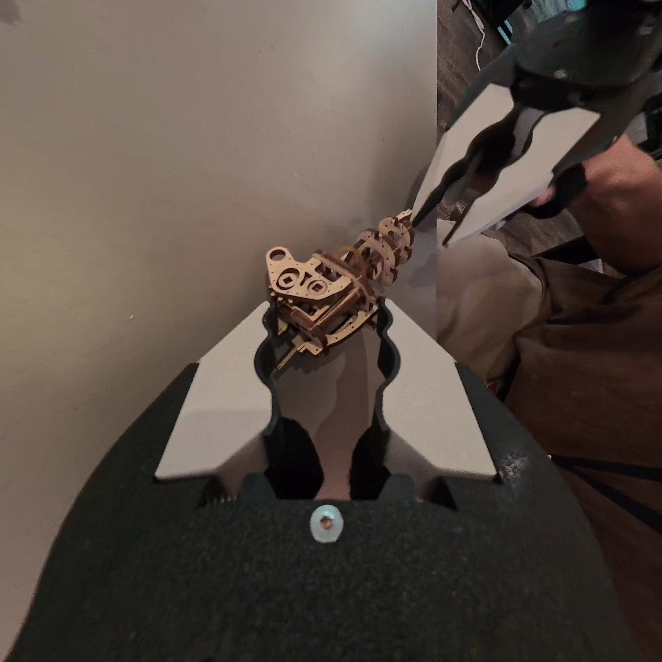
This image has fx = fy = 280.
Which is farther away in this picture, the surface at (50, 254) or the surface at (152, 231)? The surface at (152, 231).
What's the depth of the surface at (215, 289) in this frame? Approx. 14.1 cm.
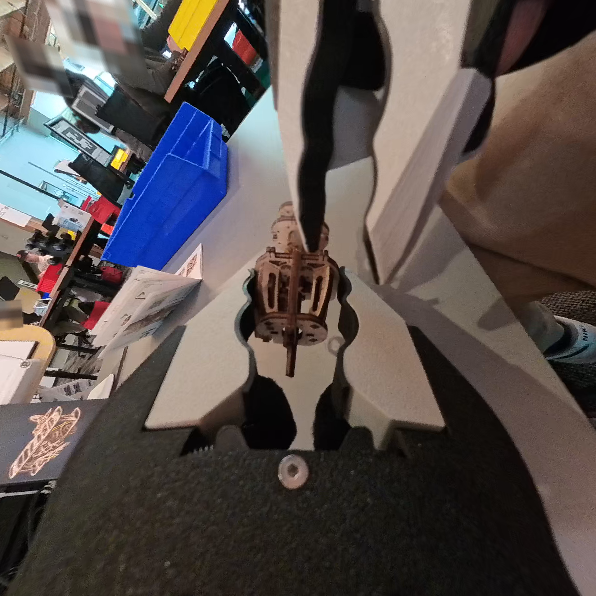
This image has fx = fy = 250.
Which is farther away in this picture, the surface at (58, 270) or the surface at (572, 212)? The surface at (58, 270).
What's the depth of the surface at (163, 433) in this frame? Approx. 6.0 cm.
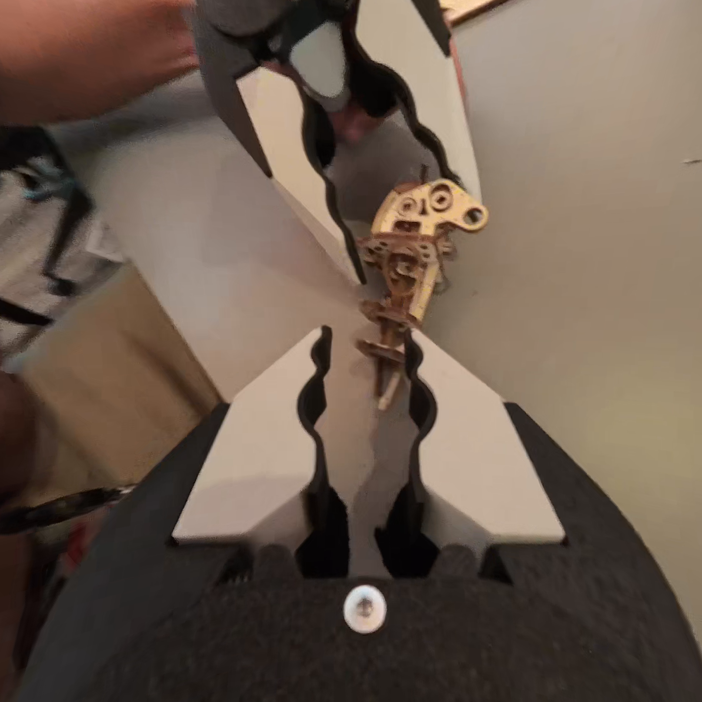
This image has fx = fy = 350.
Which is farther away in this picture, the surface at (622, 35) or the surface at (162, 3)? The surface at (162, 3).
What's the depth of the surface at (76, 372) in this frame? Approx. 32.2 cm.
